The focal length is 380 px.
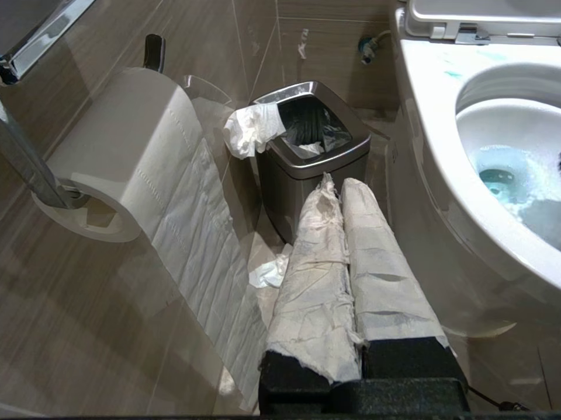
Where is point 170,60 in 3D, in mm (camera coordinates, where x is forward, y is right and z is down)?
(443, -124, -171)

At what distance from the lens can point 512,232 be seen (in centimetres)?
39.8

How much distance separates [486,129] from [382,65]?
1.674 ft

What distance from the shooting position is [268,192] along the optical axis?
31.49 inches

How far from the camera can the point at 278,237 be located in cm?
91.5

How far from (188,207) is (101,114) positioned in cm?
8.6

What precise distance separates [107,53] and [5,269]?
0.620 feet

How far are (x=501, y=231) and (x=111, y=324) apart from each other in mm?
413

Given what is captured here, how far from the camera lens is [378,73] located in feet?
3.61

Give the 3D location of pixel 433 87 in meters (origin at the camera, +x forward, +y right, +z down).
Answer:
(0.560, 0.230, -0.184)

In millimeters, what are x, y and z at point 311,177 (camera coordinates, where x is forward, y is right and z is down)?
(666, 54, -57)

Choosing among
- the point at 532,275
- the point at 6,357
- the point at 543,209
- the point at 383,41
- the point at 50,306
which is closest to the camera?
the point at 6,357

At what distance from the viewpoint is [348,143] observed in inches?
26.89

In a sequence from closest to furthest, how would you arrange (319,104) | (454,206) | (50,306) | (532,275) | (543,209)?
(50,306) < (532,275) < (454,206) < (543,209) < (319,104)

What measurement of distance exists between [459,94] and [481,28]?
0.485 ft

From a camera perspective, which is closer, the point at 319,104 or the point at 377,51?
the point at 319,104

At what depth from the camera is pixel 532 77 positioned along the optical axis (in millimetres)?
599

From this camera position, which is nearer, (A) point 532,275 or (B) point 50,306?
(B) point 50,306

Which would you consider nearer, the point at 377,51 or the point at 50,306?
the point at 50,306

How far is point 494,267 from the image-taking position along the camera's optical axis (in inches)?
16.28

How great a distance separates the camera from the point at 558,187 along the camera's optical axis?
61.1 centimetres

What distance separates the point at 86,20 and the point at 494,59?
58.1 centimetres

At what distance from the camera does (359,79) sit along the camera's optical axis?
3.691 ft
